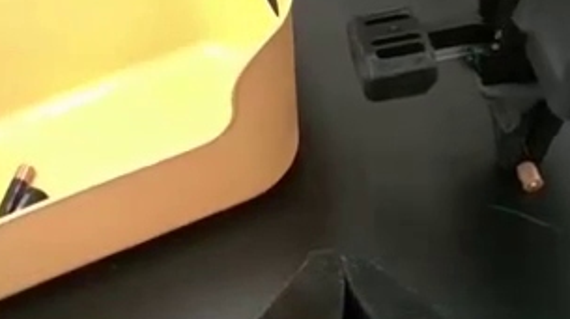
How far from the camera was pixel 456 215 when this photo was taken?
348mm

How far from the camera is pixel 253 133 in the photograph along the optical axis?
1.054 feet

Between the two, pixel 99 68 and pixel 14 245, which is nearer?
pixel 14 245

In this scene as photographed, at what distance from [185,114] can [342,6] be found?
0.16m

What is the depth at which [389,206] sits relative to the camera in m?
0.36

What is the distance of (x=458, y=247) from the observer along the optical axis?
0.34m

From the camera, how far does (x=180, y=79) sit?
0.47m

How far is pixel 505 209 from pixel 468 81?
0.342 ft

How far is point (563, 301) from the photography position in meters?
0.31

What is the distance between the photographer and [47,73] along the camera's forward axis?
1.493 feet

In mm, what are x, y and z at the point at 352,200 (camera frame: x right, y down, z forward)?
(41, 25, 368)

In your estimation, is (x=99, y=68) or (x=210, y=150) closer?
(x=210, y=150)

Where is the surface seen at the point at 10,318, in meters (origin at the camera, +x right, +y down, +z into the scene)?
(-0.167, 0.097, 0.363)

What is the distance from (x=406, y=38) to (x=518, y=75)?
56 mm

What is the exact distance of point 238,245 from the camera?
365mm

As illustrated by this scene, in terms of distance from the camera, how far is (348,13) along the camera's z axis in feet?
1.57

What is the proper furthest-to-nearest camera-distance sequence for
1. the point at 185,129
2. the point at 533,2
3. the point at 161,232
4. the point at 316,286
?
the point at 185,129, the point at 161,232, the point at 533,2, the point at 316,286

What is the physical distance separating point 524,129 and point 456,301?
0.10 m

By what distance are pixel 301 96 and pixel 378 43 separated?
0.16 metres

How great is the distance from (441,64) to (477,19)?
14.2 centimetres

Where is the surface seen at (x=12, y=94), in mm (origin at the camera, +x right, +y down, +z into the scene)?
(-206, -49, 457)

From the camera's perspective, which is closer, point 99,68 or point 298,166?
point 298,166

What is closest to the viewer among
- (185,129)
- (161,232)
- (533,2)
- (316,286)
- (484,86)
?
(316,286)
